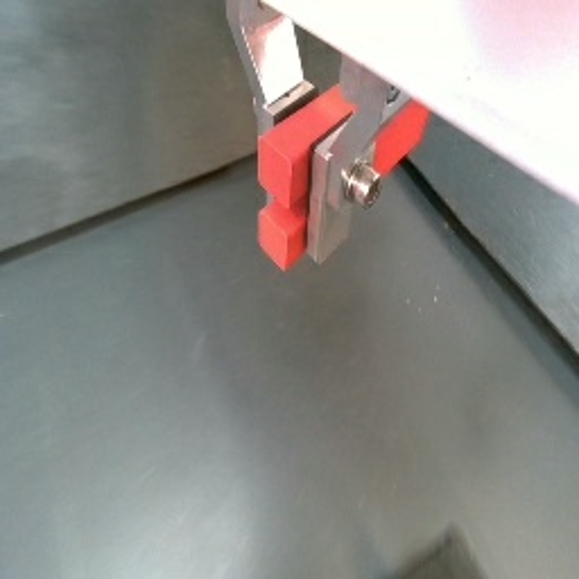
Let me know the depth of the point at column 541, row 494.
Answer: The point at column 541, row 494 sits about 16.4 centimetres away.
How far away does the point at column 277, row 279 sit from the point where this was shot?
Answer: That's 21.4 centimetres.
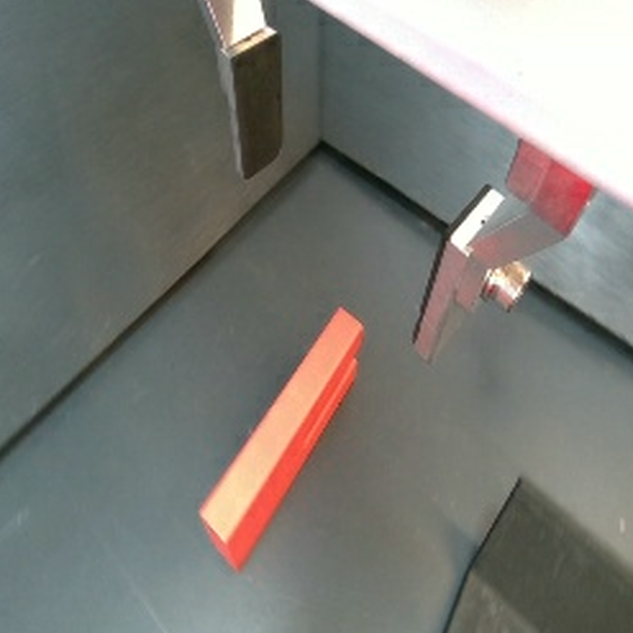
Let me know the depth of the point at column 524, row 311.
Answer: The point at column 524, row 311 sits about 26.6 centimetres away.
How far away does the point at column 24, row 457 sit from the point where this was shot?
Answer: That's 20.6 centimetres.
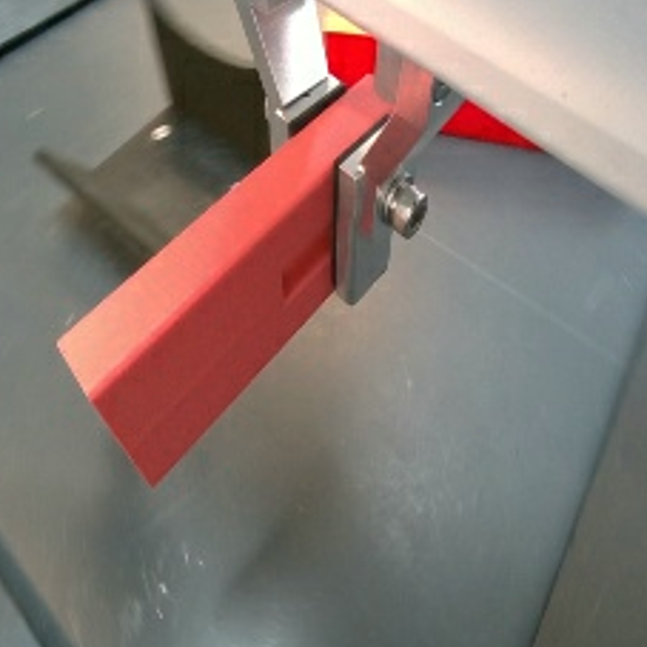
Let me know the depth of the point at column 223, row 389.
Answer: The point at column 223, row 389 sits about 12.3 centimetres away.
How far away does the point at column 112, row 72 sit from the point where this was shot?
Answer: That's 36.7 centimetres.
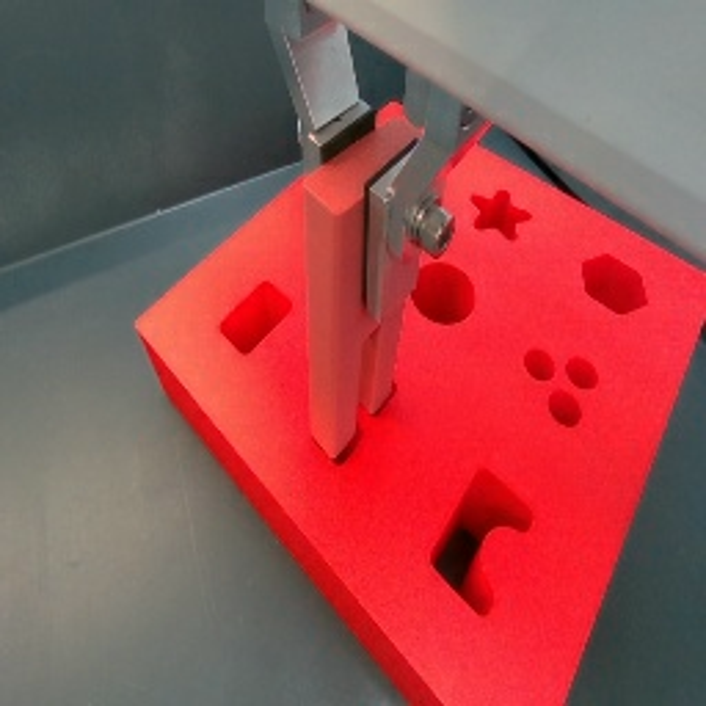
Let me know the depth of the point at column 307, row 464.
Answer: The point at column 307, row 464 sits about 18.8 centimetres away.
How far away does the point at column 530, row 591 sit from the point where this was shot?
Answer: That's 16.2 centimetres.
